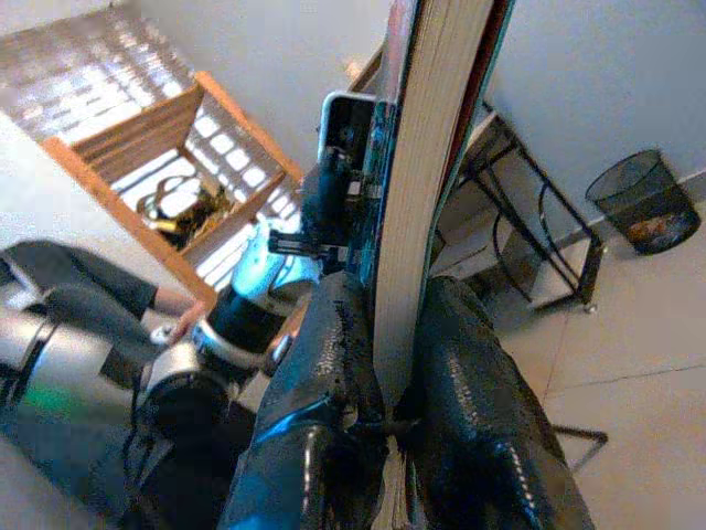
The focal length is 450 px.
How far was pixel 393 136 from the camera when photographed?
6.2 cm

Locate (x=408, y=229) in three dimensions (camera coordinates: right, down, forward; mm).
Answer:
(8, -5, 66)

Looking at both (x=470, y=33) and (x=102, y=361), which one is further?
(x=102, y=361)

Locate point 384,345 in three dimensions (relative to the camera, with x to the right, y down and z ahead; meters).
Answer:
(0.005, 0.013, 0.071)

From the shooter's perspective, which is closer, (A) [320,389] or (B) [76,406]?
(A) [320,389]

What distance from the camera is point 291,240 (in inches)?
10.11

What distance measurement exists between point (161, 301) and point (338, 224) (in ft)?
3.177

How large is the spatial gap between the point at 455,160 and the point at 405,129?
0.010 metres

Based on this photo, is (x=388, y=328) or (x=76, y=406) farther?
(x=76, y=406)

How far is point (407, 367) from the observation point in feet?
0.240

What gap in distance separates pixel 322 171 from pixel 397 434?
190 mm

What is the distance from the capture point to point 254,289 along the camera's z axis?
0.343 m

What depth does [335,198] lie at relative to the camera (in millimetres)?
239

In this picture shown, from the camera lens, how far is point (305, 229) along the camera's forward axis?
0.254m

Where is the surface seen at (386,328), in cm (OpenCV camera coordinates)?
(0.5, 1.1, 7.1)

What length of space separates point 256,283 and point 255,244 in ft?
0.100

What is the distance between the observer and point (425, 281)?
2.73 inches

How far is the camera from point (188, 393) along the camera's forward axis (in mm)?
350

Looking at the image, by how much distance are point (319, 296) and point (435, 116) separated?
0.120 feet

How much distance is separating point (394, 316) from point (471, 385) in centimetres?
1.6

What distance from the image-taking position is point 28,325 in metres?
0.343
